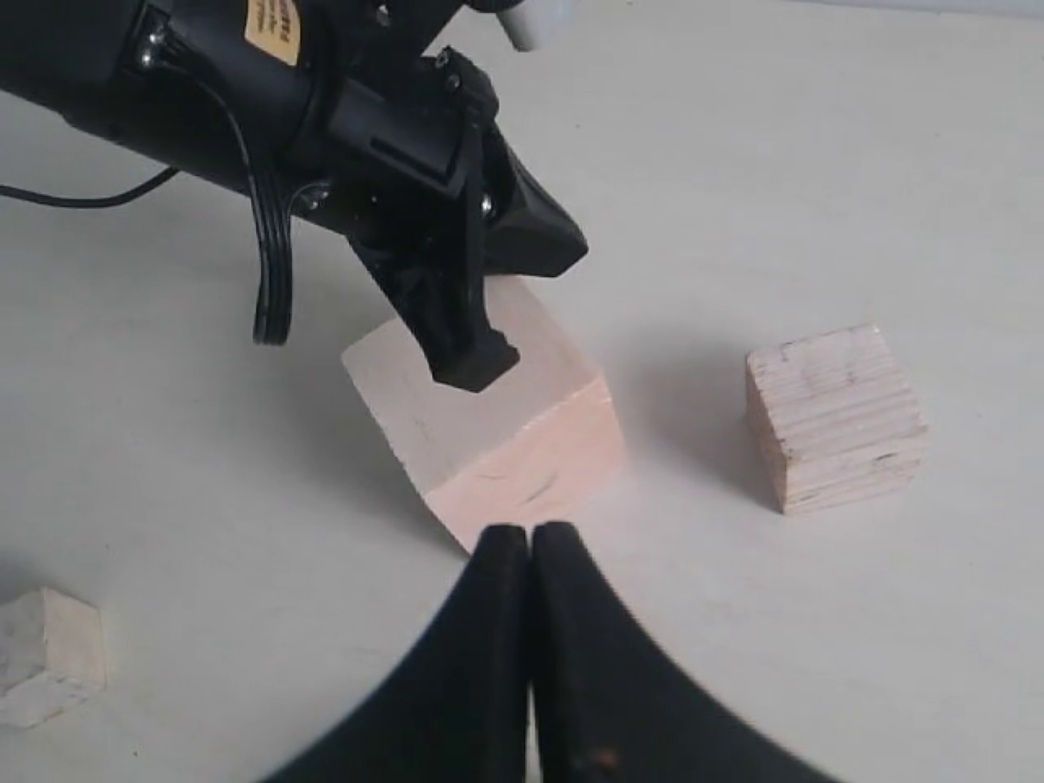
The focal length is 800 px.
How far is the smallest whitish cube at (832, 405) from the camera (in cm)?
32.2
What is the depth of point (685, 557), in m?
0.331
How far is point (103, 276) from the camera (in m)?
0.511
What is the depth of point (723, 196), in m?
0.428
